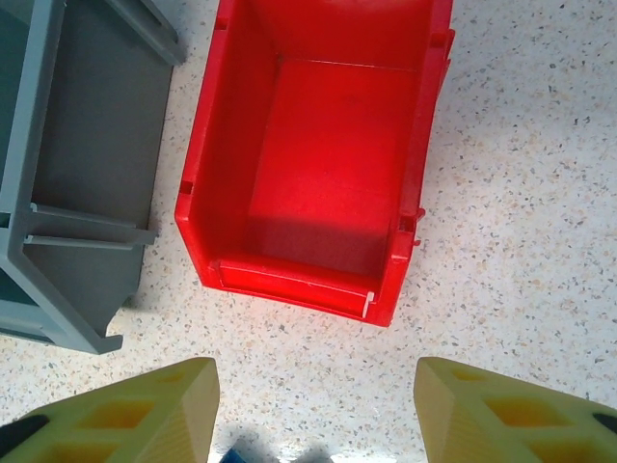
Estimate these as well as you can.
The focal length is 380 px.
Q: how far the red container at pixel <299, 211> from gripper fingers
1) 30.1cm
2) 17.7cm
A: 2) 17.7cm
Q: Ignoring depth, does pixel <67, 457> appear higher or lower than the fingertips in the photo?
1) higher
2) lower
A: 2) lower
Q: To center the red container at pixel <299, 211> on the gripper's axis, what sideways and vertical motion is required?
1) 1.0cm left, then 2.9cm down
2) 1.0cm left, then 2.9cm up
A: 1) 1.0cm left, then 2.9cm down
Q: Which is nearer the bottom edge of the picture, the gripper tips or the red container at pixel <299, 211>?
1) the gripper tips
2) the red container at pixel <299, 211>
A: 1) the gripper tips
